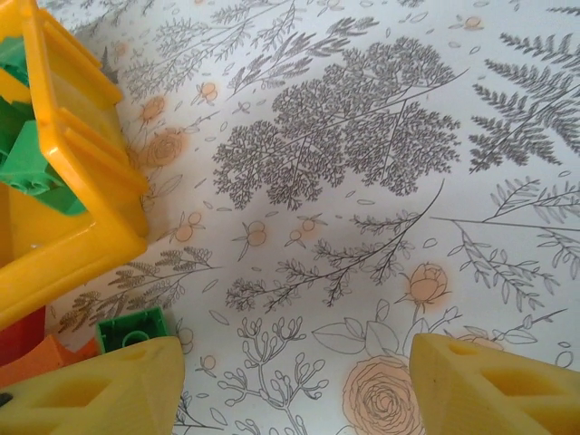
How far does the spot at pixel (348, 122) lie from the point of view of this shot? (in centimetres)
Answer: I'd say 21.1 cm.
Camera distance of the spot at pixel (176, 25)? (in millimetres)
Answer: Somewhere near 285 mm.
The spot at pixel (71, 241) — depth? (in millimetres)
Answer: Approximately 182 mm.
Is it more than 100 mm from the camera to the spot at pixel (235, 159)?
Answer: Yes.
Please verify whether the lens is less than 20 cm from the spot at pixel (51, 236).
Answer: No.
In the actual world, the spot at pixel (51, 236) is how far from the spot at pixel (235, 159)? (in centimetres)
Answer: It's about 13.8 cm.
